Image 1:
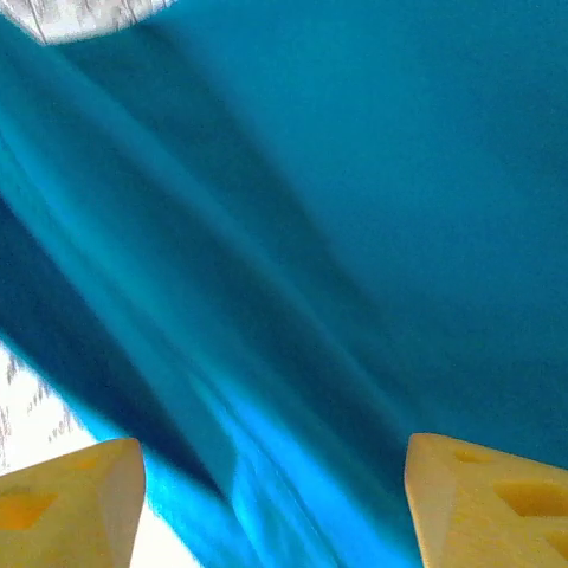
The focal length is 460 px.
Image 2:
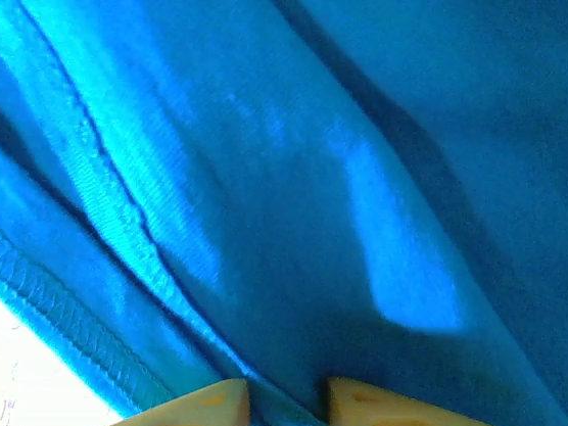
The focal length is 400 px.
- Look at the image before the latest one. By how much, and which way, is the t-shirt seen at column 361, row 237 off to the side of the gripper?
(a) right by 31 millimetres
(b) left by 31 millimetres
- (a)
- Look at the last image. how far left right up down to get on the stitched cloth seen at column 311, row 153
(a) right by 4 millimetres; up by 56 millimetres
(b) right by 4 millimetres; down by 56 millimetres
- (a)
